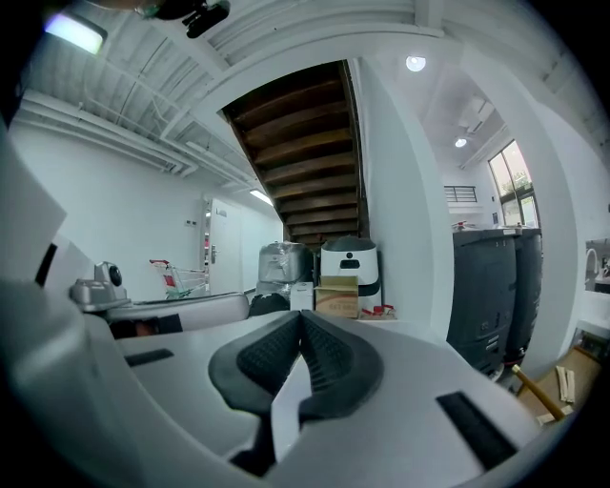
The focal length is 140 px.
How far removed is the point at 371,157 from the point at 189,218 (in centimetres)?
274.9

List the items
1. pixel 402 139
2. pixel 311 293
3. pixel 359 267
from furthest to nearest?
1. pixel 359 267
2. pixel 311 293
3. pixel 402 139

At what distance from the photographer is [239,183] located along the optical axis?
2465 millimetres

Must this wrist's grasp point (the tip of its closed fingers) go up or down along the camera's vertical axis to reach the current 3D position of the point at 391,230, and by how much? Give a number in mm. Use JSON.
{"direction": "up", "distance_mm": 129}

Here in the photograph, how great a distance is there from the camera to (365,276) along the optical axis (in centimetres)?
112.0

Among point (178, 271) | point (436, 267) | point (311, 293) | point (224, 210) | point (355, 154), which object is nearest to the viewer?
point (436, 267)

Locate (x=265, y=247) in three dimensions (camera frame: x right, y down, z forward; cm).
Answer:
(-42.7, 8.0, 158.3)

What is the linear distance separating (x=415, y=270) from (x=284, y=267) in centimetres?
114.7

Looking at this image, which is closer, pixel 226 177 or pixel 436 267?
pixel 436 267

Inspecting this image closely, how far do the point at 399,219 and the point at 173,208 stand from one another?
276.4 centimetres

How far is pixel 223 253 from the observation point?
8.420 feet

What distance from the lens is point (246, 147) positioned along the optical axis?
1442mm

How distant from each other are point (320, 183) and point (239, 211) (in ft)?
7.05

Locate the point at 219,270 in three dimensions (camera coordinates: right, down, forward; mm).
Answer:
(-1561, 561, 2436)

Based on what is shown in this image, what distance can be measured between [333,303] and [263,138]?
1.77 meters

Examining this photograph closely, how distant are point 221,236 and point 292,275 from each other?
1.87 metres

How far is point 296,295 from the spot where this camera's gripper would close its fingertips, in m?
0.96

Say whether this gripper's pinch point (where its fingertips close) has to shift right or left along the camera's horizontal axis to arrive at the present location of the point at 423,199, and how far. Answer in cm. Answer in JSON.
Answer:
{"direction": "right", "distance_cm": 48.7}

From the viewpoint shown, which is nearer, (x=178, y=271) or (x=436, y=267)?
(x=436, y=267)

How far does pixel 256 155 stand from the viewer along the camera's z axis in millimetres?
1583

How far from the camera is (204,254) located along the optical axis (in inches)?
87.06

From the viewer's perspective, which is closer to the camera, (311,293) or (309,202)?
(311,293)

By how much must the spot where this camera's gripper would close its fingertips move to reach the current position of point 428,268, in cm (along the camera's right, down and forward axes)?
(50.5, 5.9, 35.6)

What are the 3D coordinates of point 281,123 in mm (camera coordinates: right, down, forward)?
(-225, -1205, 1237)

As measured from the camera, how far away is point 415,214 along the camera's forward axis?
1.847ft

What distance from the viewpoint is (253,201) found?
3.63 metres

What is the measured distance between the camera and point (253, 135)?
4.432 ft
